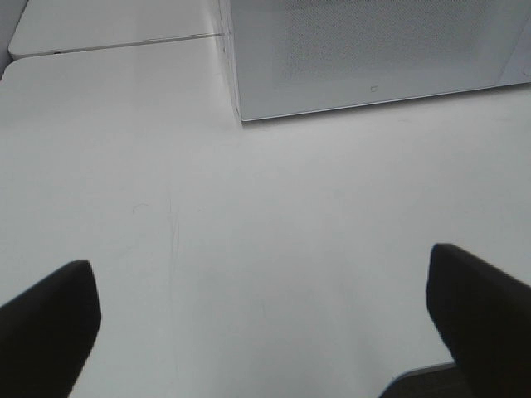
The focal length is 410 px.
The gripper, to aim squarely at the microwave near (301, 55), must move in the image up.
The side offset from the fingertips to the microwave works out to five centimetres right.
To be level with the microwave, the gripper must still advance forty centimetres.
